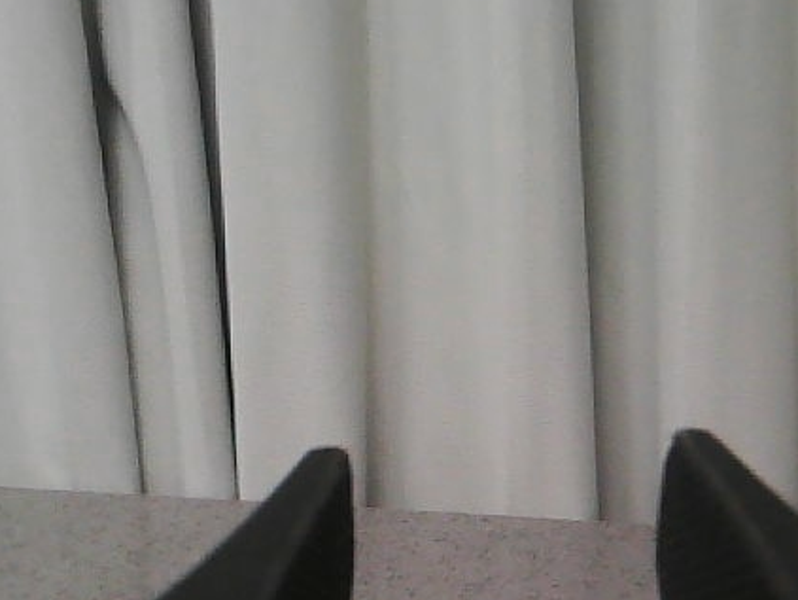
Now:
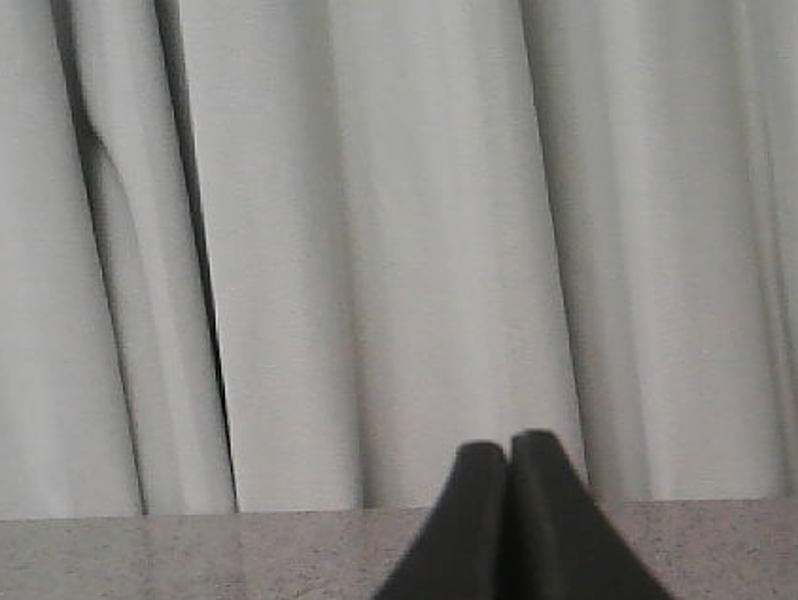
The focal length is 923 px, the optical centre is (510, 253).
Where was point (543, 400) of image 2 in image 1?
[559, 411]
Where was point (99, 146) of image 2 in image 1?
[117, 109]
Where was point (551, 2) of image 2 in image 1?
out of view
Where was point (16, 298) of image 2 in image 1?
[22, 262]
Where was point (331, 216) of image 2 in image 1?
[353, 205]
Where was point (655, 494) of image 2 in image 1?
hidden
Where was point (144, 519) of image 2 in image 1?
[143, 500]
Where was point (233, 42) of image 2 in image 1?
[263, 16]
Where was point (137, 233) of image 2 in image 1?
[150, 207]
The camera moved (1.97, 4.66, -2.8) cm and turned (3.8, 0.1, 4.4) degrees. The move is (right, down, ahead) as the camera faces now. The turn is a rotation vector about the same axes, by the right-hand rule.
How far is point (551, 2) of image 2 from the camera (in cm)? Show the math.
Match in image 1: out of view, so can't triangulate
Depth ≈ 66.5 cm
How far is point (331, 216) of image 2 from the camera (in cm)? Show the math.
Match in image 1: (353, 205)
Lens distortion: small
With the camera's turn undone = (353, 205) rotated by (-3.8, -0.1, -4.4) degrees = (351, 278)
Parallax in y = 278 − 216 = 62 px
Pixels from centre = 278 − 253 = 25 px
Depth = (focal length × move down − pixels from centre × move ahead) / parallax = (923 × 4.66 − 25 × (-2.8)) / 62 = (4301.18 − (-70)) / 62 = 4371.18 / 62 = 70.5 cm
